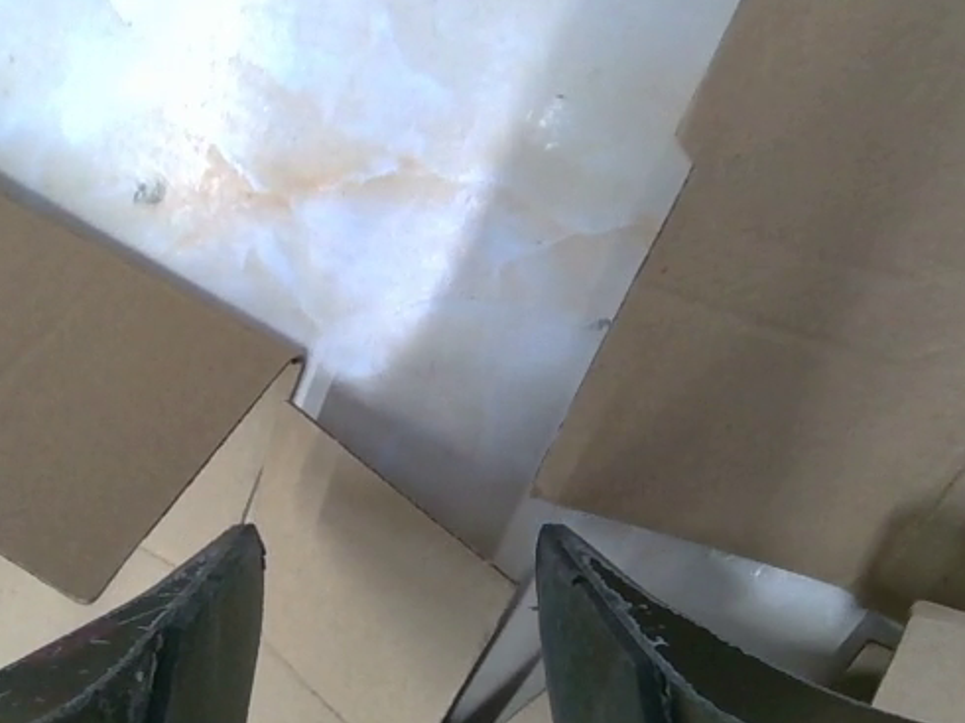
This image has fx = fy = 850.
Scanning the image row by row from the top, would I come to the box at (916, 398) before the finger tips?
Yes.
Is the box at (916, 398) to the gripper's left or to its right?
The box at (916, 398) is positioned to the gripper's right.
